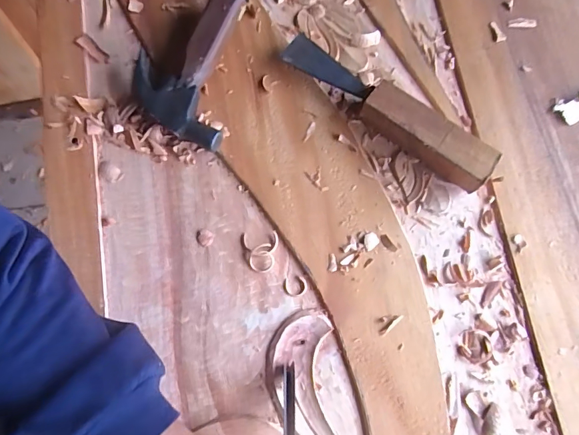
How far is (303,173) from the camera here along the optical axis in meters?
0.40

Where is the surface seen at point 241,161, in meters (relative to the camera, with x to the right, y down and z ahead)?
(-0.046, -0.053, 0.399)

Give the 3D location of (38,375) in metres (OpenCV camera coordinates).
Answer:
(-0.154, 0.097, 0.259)

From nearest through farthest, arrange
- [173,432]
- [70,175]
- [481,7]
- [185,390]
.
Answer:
1. [173,432]
2. [185,390]
3. [70,175]
4. [481,7]

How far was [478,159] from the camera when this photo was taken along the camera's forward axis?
36.4cm

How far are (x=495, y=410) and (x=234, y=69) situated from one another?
385mm

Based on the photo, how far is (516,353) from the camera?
0.37m

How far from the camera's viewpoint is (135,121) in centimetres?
40.3

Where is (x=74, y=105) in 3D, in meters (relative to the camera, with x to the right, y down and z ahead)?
(-0.205, -0.106, 0.402)

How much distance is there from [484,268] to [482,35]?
238 millimetres

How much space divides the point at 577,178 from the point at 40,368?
465mm

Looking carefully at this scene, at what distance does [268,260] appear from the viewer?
0.38 m

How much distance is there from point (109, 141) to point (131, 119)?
30 mm

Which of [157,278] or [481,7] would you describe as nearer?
[157,278]

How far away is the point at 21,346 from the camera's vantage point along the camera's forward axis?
0.849 feet

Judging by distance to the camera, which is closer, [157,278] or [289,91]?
[157,278]

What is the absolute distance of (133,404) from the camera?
0.866ft

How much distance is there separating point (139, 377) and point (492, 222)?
325 millimetres

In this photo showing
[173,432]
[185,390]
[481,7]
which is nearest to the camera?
[173,432]

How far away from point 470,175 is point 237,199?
207mm

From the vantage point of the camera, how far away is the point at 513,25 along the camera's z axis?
0.43 meters

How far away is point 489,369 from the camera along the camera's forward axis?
0.36 metres
